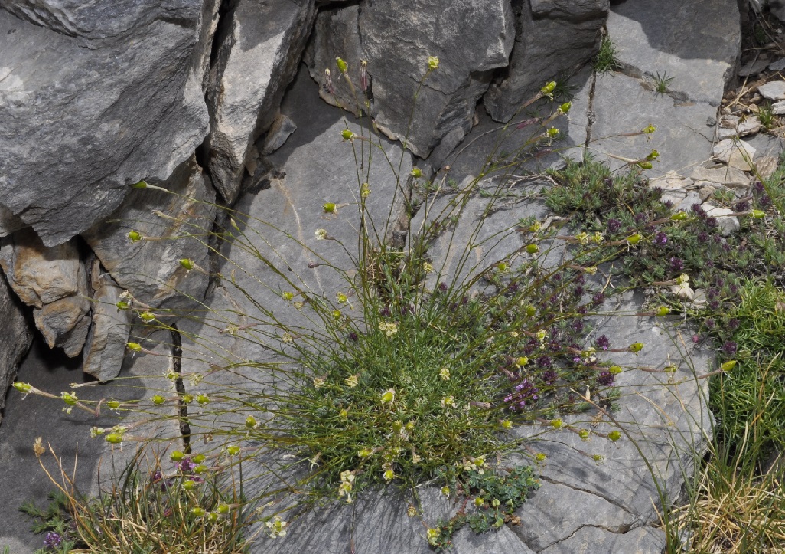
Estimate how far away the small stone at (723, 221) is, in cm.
413.7
